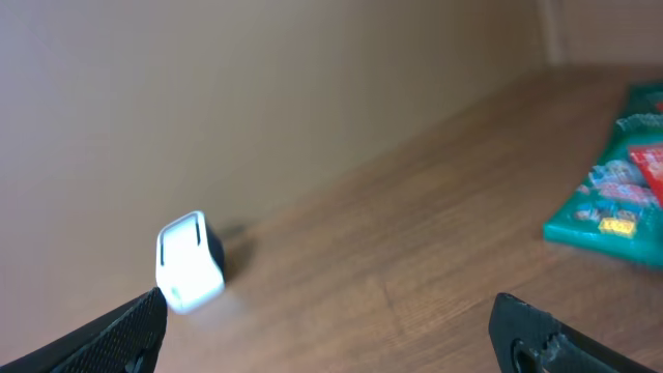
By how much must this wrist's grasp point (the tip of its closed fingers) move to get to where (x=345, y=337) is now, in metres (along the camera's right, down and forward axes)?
(0.017, 0.112, 0.228)

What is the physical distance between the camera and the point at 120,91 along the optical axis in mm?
526

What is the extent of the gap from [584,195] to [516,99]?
1.143 feet

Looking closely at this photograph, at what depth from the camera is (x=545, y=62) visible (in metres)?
0.648

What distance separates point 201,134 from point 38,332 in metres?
0.504

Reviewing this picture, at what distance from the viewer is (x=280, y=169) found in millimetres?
619

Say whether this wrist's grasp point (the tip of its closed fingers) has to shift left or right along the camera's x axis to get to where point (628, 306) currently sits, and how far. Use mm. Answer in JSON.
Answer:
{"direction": "right", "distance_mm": 213}

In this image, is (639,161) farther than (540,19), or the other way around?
(540,19)

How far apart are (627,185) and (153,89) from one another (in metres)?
0.615

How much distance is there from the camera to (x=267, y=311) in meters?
0.406

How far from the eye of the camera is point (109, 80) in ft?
1.698

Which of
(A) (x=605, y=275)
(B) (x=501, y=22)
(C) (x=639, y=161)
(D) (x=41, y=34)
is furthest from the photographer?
(B) (x=501, y=22)

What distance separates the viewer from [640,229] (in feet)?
0.845

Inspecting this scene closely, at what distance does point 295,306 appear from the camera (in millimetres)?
394

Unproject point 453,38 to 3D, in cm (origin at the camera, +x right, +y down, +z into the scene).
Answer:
(22.3, -26.2, 59.8)

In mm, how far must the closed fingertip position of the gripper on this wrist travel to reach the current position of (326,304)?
296

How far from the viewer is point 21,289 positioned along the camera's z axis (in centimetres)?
60.4

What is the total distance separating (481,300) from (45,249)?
27.56 inches

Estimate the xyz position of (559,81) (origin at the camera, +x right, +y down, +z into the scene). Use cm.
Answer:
(41.2, -18.5, 59.3)

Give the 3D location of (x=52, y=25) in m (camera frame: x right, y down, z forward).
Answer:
(-0.398, -0.231, 0.481)

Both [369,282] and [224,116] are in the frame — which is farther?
[224,116]

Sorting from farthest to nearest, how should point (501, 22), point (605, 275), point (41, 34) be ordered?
point (501, 22) > point (41, 34) > point (605, 275)

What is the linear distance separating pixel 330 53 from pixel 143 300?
0.547m

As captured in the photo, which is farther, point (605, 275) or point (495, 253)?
point (495, 253)

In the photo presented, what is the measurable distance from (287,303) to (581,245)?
30.6cm

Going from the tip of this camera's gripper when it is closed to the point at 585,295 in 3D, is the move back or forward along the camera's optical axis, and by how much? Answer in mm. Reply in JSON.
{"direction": "forward", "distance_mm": 161}

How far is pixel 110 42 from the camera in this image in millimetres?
501
